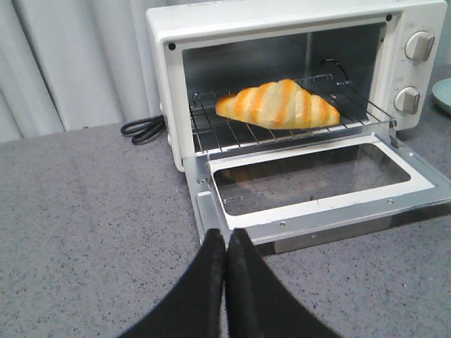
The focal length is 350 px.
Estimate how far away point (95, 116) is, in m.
0.680
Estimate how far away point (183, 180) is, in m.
0.499
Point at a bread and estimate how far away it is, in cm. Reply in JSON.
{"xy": [280, 105], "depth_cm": 40.1}
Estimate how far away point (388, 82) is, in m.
0.462
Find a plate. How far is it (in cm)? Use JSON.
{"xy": [440, 88], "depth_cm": 64.7}
